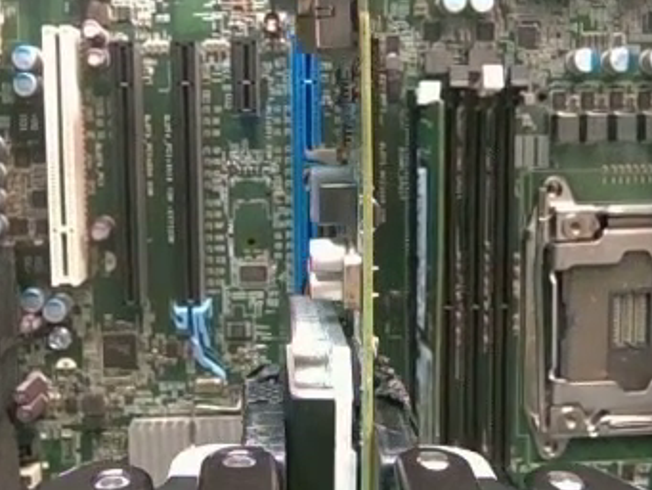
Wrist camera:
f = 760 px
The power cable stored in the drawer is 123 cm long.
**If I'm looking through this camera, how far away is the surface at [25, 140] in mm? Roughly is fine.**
251 millimeters.

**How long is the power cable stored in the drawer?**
The power cable stored in the drawer is 123 cm long.

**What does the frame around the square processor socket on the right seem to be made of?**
Shiny metal

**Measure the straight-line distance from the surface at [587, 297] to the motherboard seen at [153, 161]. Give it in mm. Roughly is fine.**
161 millimeters.

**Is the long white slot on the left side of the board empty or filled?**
Empty

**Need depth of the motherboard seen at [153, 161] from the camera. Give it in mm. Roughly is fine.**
257 millimeters.

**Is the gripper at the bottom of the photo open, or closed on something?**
The gripper is closed on a circuit card.

